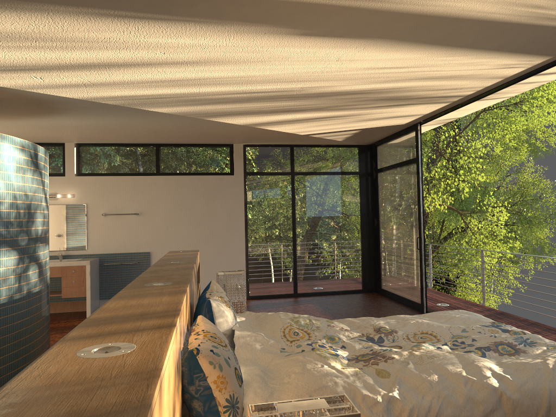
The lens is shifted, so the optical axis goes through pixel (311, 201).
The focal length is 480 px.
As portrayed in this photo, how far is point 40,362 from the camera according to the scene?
3.69 ft

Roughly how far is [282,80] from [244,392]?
179 centimetres

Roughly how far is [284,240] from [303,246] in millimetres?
327

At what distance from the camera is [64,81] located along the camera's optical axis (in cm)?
223

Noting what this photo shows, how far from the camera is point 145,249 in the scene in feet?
23.7

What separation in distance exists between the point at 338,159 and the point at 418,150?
1969 millimetres

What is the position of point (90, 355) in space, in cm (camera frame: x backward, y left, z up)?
(-117, 54, -38)

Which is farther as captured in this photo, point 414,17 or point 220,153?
point 220,153

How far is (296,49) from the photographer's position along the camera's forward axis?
236 centimetres

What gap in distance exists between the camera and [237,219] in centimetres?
753

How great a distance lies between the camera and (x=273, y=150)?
7.80 m

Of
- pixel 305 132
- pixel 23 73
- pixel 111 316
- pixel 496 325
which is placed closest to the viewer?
pixel 111 316

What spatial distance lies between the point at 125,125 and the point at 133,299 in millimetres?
2555

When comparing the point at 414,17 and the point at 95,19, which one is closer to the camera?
the point at 95,19

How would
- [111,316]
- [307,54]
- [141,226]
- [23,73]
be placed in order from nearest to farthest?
[111,316], [23,73], [307,54], [141,226]

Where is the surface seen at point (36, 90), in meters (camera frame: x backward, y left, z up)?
(-2.28, 1.31, 0.53)

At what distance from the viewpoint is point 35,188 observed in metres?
2.57

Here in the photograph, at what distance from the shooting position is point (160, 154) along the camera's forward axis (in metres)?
7.40

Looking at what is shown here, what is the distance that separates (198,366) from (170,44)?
1.29 m

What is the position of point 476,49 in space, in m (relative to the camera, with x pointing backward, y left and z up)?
(-3.01, -1.04, 0.95)

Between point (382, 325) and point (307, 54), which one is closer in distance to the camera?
point (307, 54)

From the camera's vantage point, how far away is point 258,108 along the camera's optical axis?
11.8ft

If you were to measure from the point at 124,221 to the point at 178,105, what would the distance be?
4.63m
